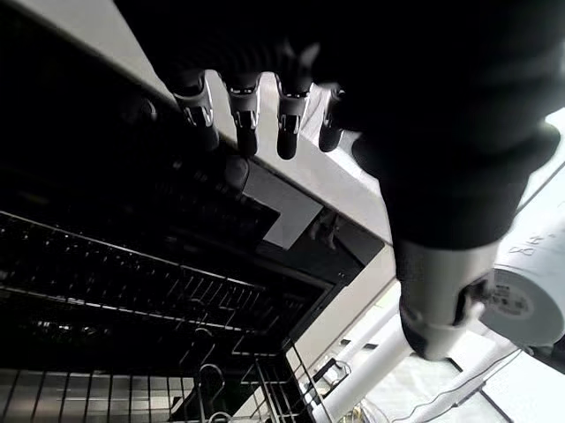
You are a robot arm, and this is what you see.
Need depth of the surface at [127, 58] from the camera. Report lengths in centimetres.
The depth is 17.9 cm.

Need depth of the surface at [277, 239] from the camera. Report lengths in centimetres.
The depth is 33.4 cm.

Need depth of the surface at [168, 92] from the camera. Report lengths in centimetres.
The depth is 20.3 cm.

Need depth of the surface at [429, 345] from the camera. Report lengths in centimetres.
The depth is 10.1 cm.

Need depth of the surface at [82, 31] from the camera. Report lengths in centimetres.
The depth is 16.2 cm.

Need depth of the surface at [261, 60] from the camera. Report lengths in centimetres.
The depth is 6.8 cm.

